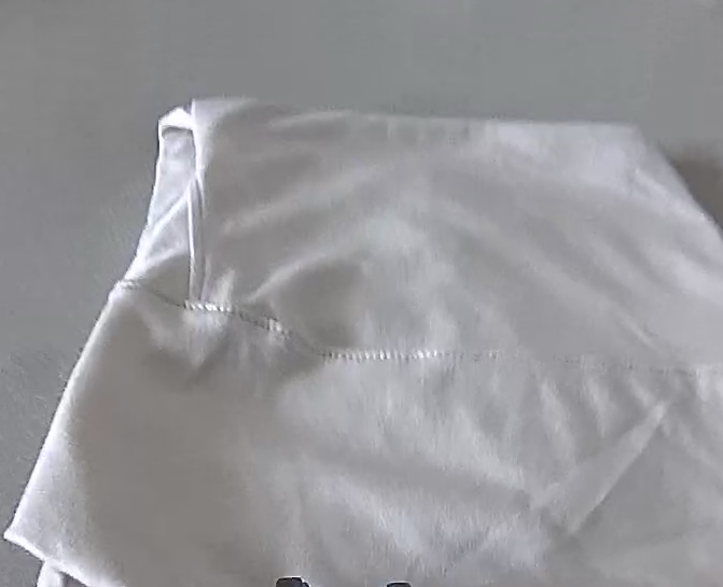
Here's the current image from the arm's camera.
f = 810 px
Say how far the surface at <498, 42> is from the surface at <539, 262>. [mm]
199 mm

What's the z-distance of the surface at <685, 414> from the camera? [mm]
220 mm

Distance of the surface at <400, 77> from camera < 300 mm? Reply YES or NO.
NO

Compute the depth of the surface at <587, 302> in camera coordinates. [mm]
255 mm

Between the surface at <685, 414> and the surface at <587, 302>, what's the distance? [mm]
52 mm

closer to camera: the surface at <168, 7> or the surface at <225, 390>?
the surface at <225, 390>

